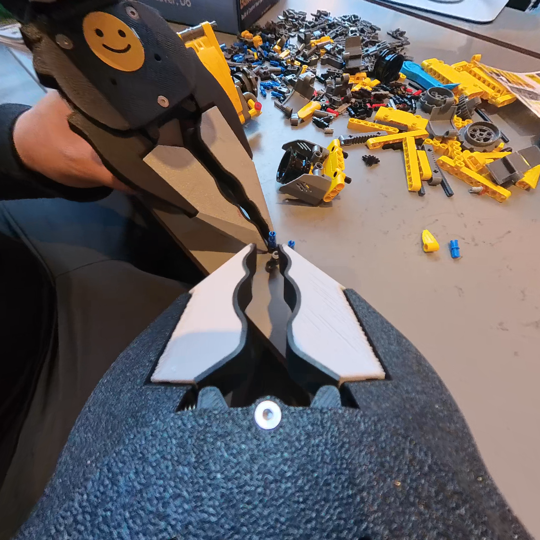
### When you look at this picture and think about how far things are from the camera, which would you say is nearer, the spot at x=276, y=483 or the spot at x=135, y=16?
(A) the spot at x=135, y=16
(B) the spot at x=276, y=483
(B) the spot at x=276, y=483

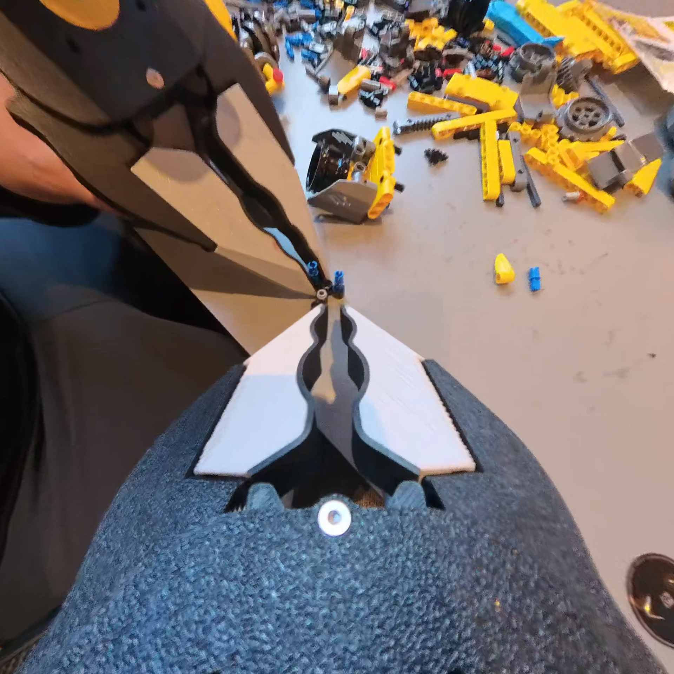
### When you look at this picture and think about how far things are from the camera, which would you say is nearer, the spot at x=521, y=365 or the spot at x=84, y=396?
(A) the spot at x=521, y=365
(B) the spot at x=84, y=396
(A) the spot at x=521, y=365

